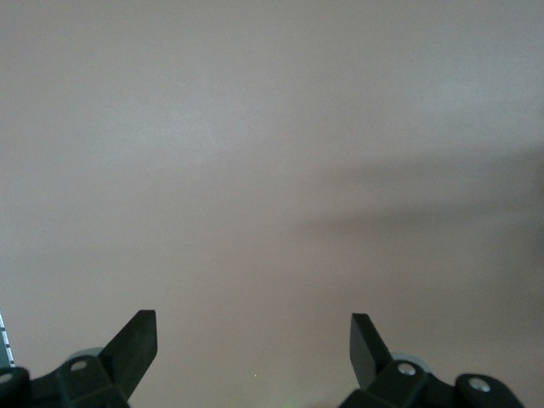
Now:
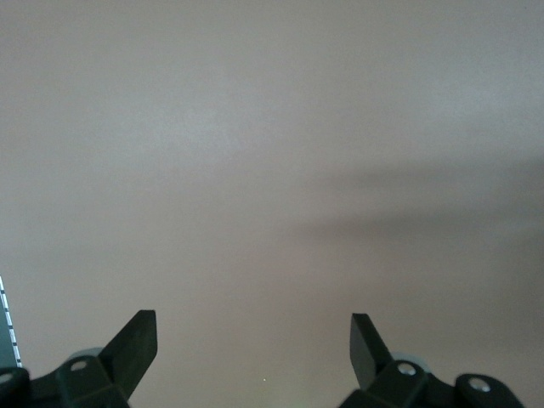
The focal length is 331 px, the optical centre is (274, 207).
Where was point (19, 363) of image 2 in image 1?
[12, 364]
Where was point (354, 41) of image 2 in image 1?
[334, 39]
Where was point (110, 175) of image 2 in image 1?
[98, 177]
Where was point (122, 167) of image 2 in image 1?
[109, 168]
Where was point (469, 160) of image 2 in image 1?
[451, 155]
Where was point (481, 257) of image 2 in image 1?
[465, 251]
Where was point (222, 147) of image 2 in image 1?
[207, 147]
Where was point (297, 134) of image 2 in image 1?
[280, 133]
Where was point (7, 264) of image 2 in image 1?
out of view
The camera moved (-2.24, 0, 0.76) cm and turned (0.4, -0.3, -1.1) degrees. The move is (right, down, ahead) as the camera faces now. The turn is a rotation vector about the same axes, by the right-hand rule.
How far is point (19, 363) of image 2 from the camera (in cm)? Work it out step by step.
In image 1: (12, 364)
Lens distortion: small
With the camera's turn undone = (12, 364) rotated by (-0.4, 0.3, 1.1) degrees = (11, 361)
Disparity in x = 11 - 19 = -8 px, too small to triangulate
Depth by eye: about 69.5 cm
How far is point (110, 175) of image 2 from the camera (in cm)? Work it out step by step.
In image 1: (98, 177)
Lens distortion: small
With the camera's turn undone = (98, 177) rotated by (-0.4, 0.3, 1.1) degrees = (101, 176)
Disparity in x = 101 - 110 = -9 px, too small to triangulate
Depth by eye: about 61.3 cm
